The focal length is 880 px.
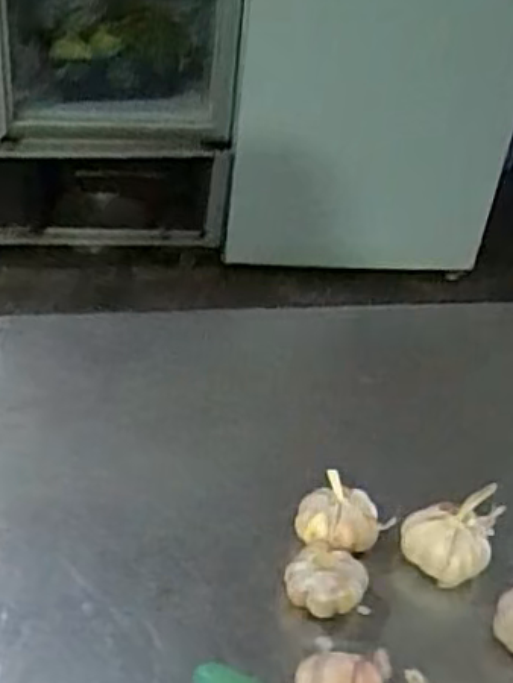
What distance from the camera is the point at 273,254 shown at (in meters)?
2.827

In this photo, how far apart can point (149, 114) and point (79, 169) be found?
241 mm

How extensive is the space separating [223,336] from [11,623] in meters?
0.326

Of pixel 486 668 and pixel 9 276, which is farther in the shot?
pixel 9 276

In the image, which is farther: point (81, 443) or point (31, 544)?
point (81, 443)

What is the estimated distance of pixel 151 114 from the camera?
7.852 feet

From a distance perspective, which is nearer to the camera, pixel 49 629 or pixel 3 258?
pixel 49 629

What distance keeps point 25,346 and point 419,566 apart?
0.348 metres

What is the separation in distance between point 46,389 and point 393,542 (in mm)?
274

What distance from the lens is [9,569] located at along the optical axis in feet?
1.626

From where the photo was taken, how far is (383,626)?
1.621ft

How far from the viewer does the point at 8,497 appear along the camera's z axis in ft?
1.804

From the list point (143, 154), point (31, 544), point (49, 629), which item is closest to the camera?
point (49, 629)

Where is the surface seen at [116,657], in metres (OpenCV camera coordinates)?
(-0.074, 0.168, 0.452)

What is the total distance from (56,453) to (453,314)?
1.249 ft

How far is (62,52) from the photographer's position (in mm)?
2658

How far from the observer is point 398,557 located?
534 millimetres

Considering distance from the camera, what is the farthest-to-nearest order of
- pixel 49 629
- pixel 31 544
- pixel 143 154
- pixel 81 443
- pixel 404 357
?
pixel 143 154 → pixel 404 357 → pixel 81 443 → pixel 31 544 → pixel 49 629

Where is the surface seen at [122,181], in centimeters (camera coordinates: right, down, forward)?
(-38.3, -45.1, 253.3)

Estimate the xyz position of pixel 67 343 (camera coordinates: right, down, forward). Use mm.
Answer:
(-150, 2, 694)

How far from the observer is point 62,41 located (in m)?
2.630

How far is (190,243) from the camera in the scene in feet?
8.627

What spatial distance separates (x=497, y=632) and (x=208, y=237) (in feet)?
7.332
